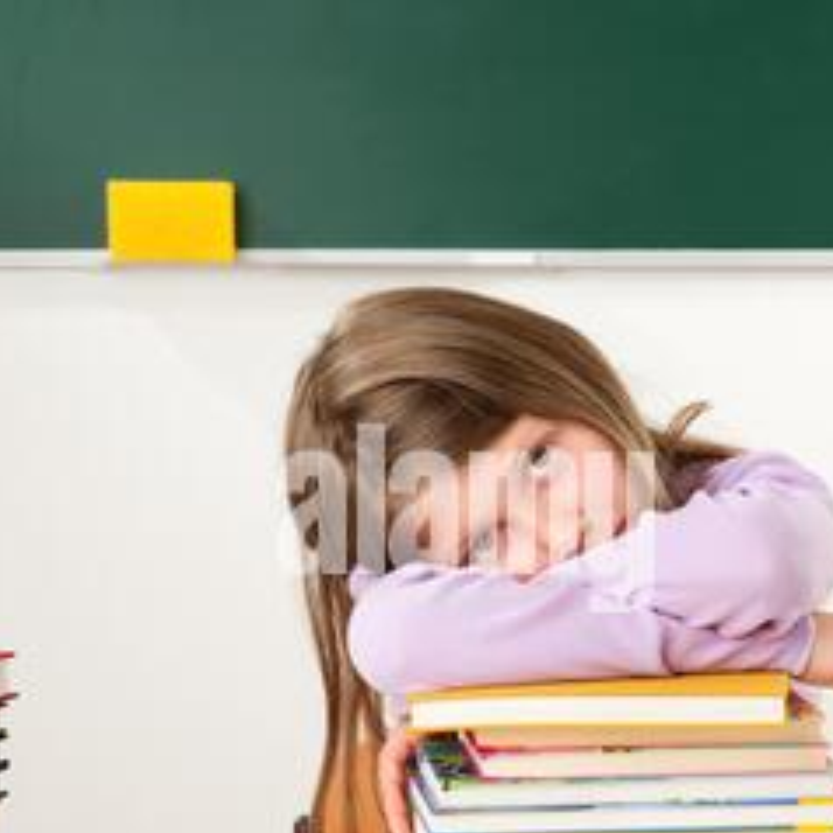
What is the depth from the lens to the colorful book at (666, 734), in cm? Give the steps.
Edge pixels: (466, 730), (823, 719)
Actual span parallel to the image plane ≈ 20.3 cm
Span in pixels = √((823 - 466)² + (730 - 719)²) = 357 px
Focal length ≈ 1710 px
Distance = focal length · actual span / span in pixels = 1710 · 20.3 / 357 = 97.2 cm
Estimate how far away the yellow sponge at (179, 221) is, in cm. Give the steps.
Edge pixels: (104, 221), (237, 221)
Actual span parallel to the image plane ≈ 17.9 cm
Span in pixels = 237 - 104 = 133 px
Distance = focal length · actual span / span in pixels = 1710 · 17.9 / 133 = 230.1 cm
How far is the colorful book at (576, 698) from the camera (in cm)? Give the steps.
Edge pixels: (407, 705), (789, 698)
Actual span parallel to the image plane ≈ 21.4 cm
Span in pixels = √((789 - 407)² + (705 - 698)²) = 382 px
Distance = focal length · actual span / span in pixels = 1710 · 21.4 / 382 = 95.8 cm
